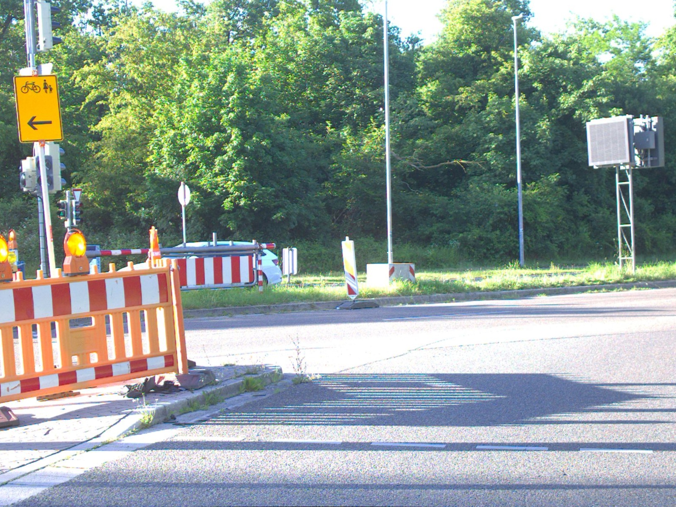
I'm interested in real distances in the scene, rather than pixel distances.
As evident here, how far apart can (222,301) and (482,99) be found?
40570mm

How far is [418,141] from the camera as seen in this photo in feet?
211

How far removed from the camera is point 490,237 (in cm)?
5947

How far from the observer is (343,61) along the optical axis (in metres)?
67.7

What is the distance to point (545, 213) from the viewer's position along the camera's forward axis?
60.2 meters

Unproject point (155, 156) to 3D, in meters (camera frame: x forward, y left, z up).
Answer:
(62.72, 7.92, 4.17)

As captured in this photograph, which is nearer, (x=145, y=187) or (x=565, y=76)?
(x=145, y=187)

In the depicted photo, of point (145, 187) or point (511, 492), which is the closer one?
point (511, 492)

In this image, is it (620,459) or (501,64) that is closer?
(620,459)

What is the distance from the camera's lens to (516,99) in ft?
208

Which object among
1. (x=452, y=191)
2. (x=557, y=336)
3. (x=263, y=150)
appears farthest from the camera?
(x=452, y=191)

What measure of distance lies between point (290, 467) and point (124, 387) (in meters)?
4.38

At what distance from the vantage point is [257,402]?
12513 mm

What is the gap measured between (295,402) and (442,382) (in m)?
2.14

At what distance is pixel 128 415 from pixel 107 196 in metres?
49.7

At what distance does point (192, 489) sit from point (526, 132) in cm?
5596

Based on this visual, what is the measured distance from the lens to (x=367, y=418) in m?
11.5

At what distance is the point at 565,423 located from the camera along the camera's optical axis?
443 inches

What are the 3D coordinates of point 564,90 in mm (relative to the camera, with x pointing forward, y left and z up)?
(66556, -10395, 7423)

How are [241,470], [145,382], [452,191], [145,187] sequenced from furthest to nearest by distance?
[452,191], [145,187], [145,382], [241,470]

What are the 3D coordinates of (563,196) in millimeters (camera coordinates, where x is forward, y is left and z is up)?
(61270, -9511, 2395)

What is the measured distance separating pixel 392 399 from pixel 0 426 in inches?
141

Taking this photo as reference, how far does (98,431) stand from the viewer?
10535 mm
